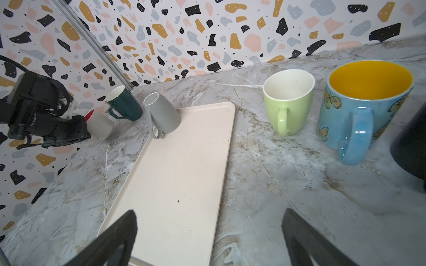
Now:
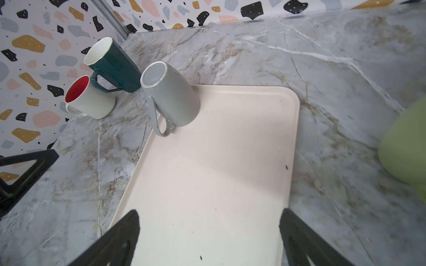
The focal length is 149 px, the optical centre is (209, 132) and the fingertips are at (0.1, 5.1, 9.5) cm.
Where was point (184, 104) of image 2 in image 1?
[170, 117]
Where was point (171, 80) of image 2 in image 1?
[161, 101]
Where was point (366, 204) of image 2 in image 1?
[267, 149]
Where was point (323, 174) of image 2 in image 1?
[247, 140]
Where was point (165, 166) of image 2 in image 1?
[157, 158]
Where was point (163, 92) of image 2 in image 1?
[157, 109]
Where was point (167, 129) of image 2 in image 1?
[159, 134]
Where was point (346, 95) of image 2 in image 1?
[260, 101]
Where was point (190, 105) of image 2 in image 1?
[174, 119]
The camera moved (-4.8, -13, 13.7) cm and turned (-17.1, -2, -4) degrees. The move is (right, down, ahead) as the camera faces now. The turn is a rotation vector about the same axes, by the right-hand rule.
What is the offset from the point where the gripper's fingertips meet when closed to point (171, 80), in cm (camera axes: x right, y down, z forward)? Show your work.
Same point in image 1: (161, 101)
Lens distortion: small
Corrected for the turn = (161, 101) rotated by (17.1, 2, 4) degrees = (165, 47)
Shift in y = 47 − 80 = -33 px
Pixels from centre = 47 − 132 = -85 px
Depth = (focal length × move down − pixels from centre × move ahead) ÷ shift = (149 × (-13) − (-85) × 13.7) ÷ (-33) = (-1937 − (-1164.5)) ÷ (-33) = -772.5 ÷ (-33) = 23.4 cm
Right of the camera ≈ -6.0 cm
Down from the camera ≈ -7.6 cm
Offset = (right, down, depth) − fingertips = (-6.0, -7.6, 23.4) − (0.1, 5.1, 9.5) = (-6.1, -12.7, 13.9) cm
Between the fingers? no
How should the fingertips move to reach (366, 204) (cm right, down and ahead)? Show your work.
Same point in image 1: (267, 149)
Lens distortion: small
Corrected for the turn = (267, 149) rotated by (17.1, 2, 4) degrees = (274, 108)
Shift in y = 108 − 204 = -96 px
Pixels from centre = 108 − 132 = -24 px
Depth = (focal length × move down − pixels from centre × move ahead) ÷ shift = (149 × (-13) − (-24) × 13.7) ÷ (-96) = (-1937 − (-328.8)) ÷ (-96) = -1608.2 ÷ (-96) = 16.8 cm
Right of the camera ≈ 17.7 cm
Down from the camera ≈ 7.7 cm
Offset = (right, down, depth) − fingertips = (17.7, 7.7, 16.8) − (0.1, 5.1, 9.5) = (17.6, 2.6, 7.3) cm
Between the fingers? no
